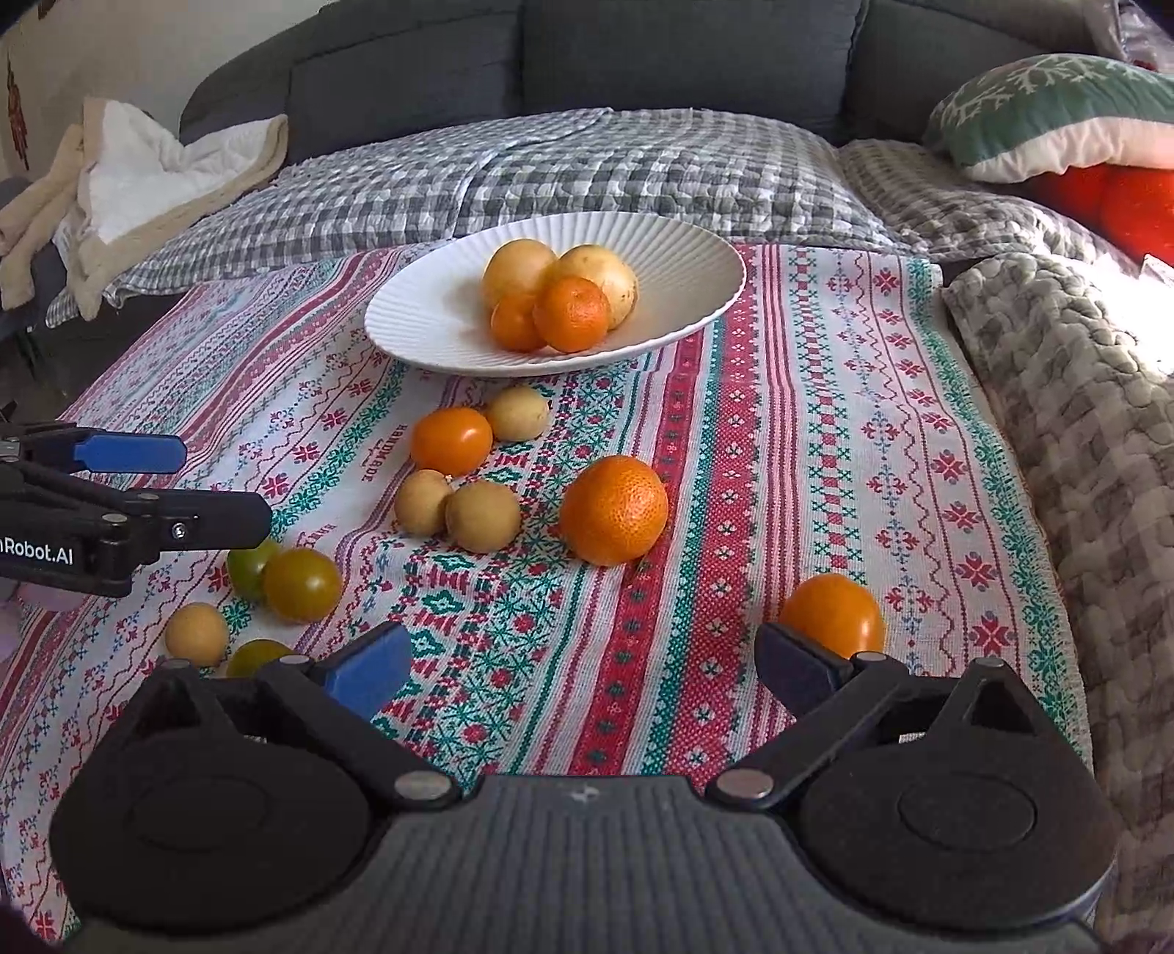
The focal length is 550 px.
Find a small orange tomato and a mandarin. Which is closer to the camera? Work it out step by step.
Small orange tomato: pixel (454, 439), depth ≈ 22.0 cm
Mandarin: pixel (613, 514), depth ≈ 17.3 cm
Depths: 17.3 < 22.0
Answer: mandarin
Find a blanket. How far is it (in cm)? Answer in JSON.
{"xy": [817, 432], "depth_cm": 21.9}
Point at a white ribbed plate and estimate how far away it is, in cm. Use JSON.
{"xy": [425, 316], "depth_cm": 29.5}
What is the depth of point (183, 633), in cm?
16.4
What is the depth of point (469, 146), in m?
0.52
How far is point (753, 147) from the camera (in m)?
0.48
